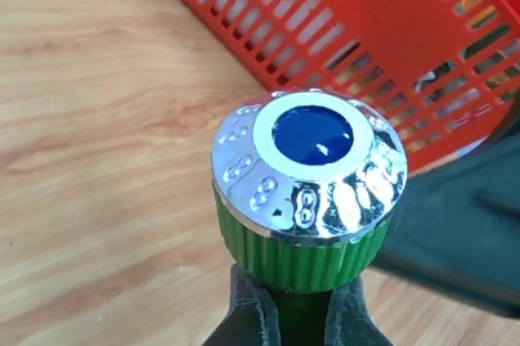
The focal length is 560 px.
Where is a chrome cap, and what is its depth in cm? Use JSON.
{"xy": [309, 154], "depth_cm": 10.2}
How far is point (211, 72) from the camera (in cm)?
49.5
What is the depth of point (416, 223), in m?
0.15
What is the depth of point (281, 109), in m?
0.11
